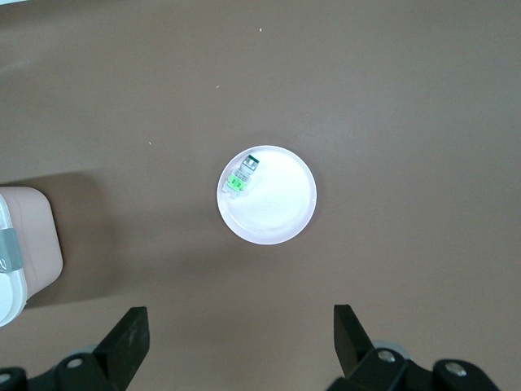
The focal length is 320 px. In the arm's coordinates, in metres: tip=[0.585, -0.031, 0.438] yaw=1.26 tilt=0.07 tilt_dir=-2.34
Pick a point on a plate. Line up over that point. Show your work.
Plate: pixel (273, 208)
Spot straight below the gripper: (268, 208)
Error right in the image: about 0.009 m
Error up in the image: about 0.001 m
Image right, in the arm's axes = (cos(yaw), sin(yaw)) = (cos(1.26), sin(1.26)) = (0.306, 0.952)
Image up, in the arm's axes = (-sin(yaw), cos(yaw)) = (-0.952, 0.306)
Move = error right * image right + error up * image up = 0.009 * (0.306, 0.952) + 0.001 * (-0.952, 0.306) = (0.002, 0.009) m
New position = tip + move = (0.585, -0.031) + (0.002, 0.009) = (0.587, -0.022) m
Distance to move = sqrt(0.002^2 + 0.009^2) = 0.009 m
Lined up before the move (within 0.02 m)? 0.009 < 0.02, so yes
